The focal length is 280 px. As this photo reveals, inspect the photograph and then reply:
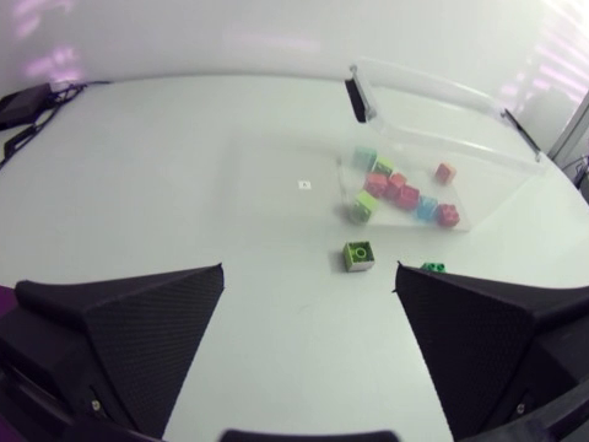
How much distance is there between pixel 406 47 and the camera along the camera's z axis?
0.591 m

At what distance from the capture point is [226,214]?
369 mm

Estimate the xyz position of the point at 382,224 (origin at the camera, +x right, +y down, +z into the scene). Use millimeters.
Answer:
(127, 5, 389)

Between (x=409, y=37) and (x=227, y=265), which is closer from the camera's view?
(x=227, y=265)

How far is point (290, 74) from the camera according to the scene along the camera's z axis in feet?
2.112

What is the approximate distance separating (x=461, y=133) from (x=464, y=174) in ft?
0.600

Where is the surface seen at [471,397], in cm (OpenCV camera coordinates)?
(4.6, 4.8, 5.2)

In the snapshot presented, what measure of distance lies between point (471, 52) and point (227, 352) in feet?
3.050

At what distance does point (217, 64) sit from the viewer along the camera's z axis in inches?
23.38

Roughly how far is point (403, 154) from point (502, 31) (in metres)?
0.756

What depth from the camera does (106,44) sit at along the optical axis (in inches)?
18.70

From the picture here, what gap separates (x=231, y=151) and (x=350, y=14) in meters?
0.448

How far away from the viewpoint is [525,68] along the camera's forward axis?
61.1cm

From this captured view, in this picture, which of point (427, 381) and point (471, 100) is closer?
point (427, 381)

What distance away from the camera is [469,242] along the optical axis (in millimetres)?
393

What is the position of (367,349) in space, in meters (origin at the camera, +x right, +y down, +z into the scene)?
(0.080, 0.146, 0.283)

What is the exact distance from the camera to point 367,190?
333 mm

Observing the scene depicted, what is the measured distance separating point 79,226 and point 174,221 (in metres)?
0.158

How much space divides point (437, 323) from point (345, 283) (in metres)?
0.261

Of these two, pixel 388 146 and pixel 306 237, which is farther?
pixel 306 237

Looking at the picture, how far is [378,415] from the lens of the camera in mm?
236

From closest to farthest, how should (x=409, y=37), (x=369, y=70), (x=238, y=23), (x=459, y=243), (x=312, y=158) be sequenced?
(x=369, y=70), (x=459, y=243), (x=312, y=158), (x=238, y=23), (x=409, y=37)

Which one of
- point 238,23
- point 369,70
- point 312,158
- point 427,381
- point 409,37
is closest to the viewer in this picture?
point 427,381
